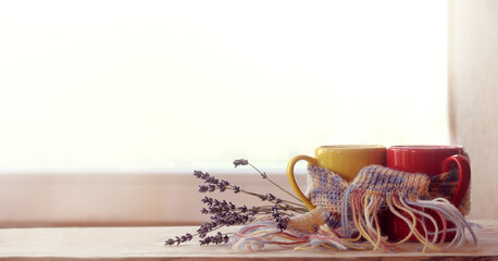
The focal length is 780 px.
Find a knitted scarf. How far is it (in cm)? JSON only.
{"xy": [365, 213], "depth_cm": 81.9}
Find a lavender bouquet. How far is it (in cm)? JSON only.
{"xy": [237, 212], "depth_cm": 88.6}
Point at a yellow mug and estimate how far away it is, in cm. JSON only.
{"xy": [338, 162], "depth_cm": 86.4}
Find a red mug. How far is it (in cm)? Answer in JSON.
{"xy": [431, 169], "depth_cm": 83.4}
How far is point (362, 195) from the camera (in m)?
0.829
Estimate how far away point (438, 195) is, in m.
0.831
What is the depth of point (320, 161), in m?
0.879
